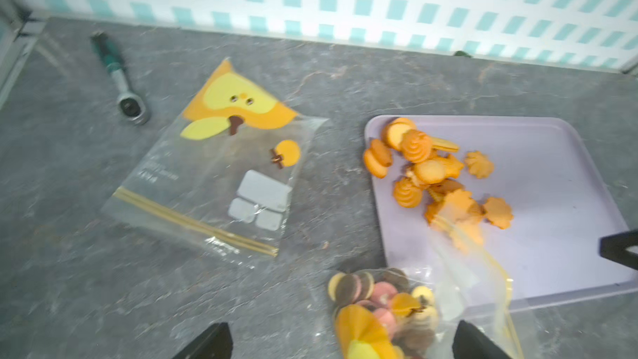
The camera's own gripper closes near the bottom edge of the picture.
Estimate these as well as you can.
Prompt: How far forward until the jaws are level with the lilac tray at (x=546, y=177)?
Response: about 286 mm

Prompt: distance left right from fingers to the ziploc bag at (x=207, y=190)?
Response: 141 mm left

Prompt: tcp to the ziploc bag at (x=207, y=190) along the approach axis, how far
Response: about 166 mm

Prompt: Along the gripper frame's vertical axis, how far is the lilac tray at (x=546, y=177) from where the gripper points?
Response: 45 mm down

